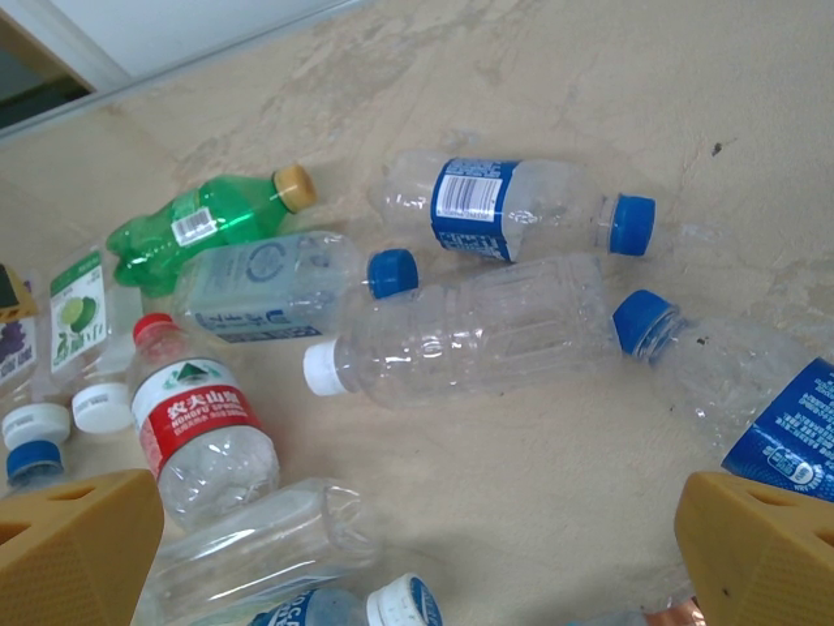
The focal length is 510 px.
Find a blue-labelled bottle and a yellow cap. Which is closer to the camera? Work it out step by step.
Blue-labelled bottle: at (751, 385), depth: about 19.2 cm
Yellow cap: at (293, 183), depth: about 35.2 cm
Compare the depths: 19.2 < 35.2
Closer to the camera: blue-labelled bottle
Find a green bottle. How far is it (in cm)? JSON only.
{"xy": [236, 209], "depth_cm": 35.2}
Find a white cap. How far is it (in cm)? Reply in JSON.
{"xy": [99, 404], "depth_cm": 34.5}
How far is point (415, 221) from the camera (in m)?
0.299
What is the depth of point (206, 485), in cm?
25.5
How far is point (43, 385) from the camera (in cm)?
37.1
